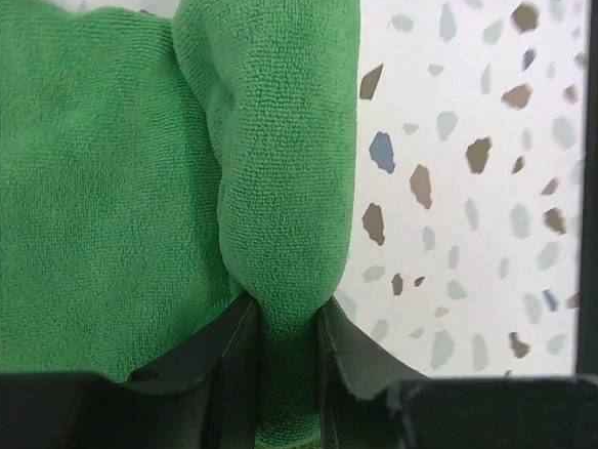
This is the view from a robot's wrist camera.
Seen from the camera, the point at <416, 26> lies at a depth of 180 millimeters.
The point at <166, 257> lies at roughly 138 millimeters from the camera.
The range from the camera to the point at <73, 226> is 129 millimeters.
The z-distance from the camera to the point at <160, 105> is 134 millimeters.
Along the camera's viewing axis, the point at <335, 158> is 111 millimeters out.
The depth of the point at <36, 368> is 129 millimeters.
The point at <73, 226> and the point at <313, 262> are 79 millimeters apart.
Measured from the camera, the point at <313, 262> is 114 millimeters away.
